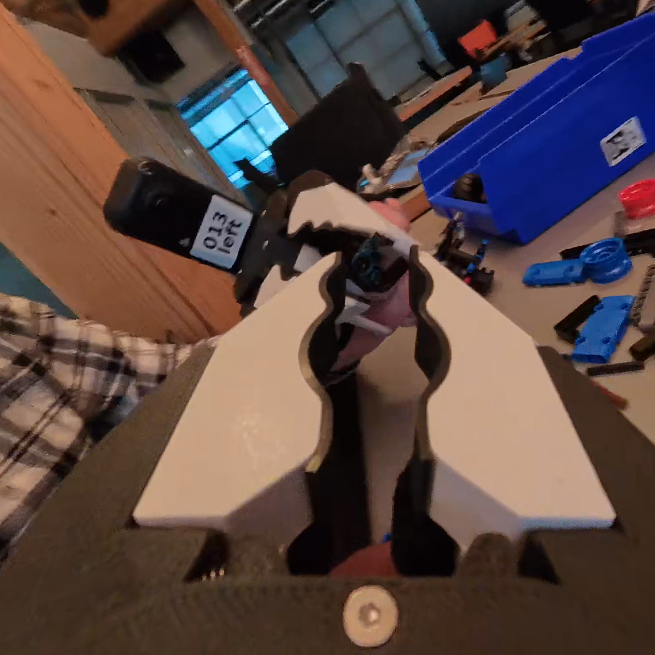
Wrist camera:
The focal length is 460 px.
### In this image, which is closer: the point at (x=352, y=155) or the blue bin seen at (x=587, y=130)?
Looking at the point at (x=352, y=155) and the blue bin seen at (x=587, y=130), the camera sits closer to the blue bin seen at (x=587, y=130).

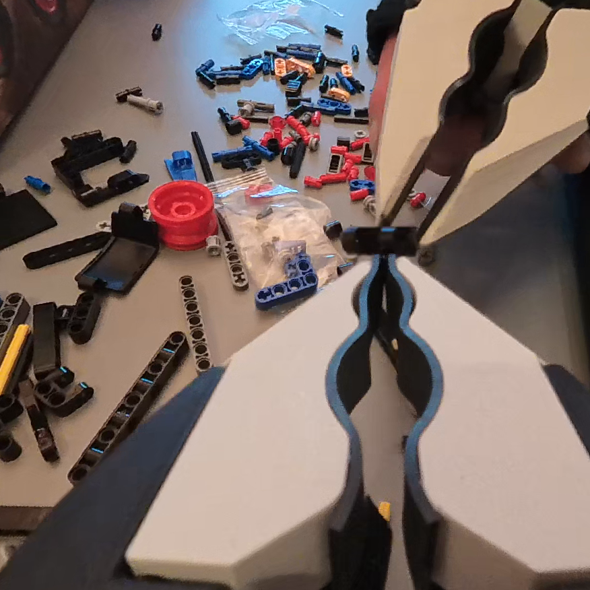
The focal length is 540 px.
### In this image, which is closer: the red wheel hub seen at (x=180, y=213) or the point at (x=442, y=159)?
Looking at the red wheel hub seen at (x=180, y=213) and the point at (x=442, y=159), the camera sits closer to the point at (x=442, y=159).

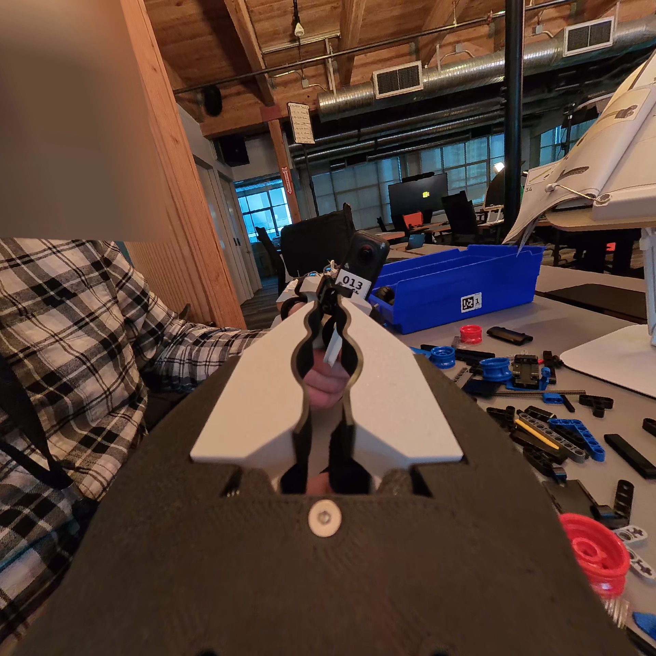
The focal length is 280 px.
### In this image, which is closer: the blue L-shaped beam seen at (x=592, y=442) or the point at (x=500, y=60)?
Looking at the blue L-shaped beam seen at (x=592, y=442) and the point at (x=500, y=60), the camera sits closer to the blue L-shaped beam seen at (x=592, y=442).

